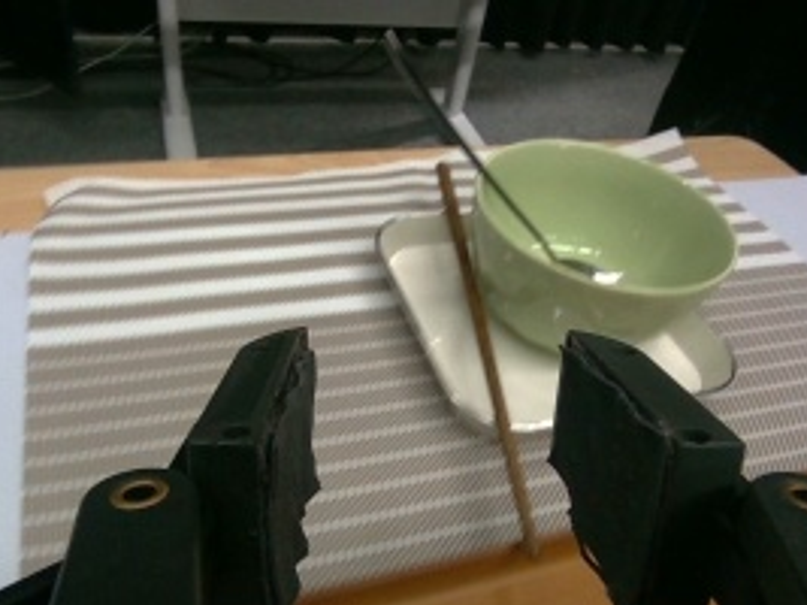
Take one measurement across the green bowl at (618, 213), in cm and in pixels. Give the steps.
Real size ≈ 12.0 cm
Opposite edges: (474, 252), (727, 226)
Size in pixels = √((727 - 474)² + (252 - 226)²) = 254 px
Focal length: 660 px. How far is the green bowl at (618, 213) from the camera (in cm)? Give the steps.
Distance from the camera = focal length · real size / size in pixels = 660 · 12.0 / 254 = 31.2 cm
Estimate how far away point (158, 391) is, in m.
0.28
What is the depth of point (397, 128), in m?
1.75
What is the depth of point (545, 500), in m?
0.27
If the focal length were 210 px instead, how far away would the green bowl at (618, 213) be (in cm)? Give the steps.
Distance from the camera = focal length · real size / size in pixels = 210 · 12.0 / 254 = 9.9 cm
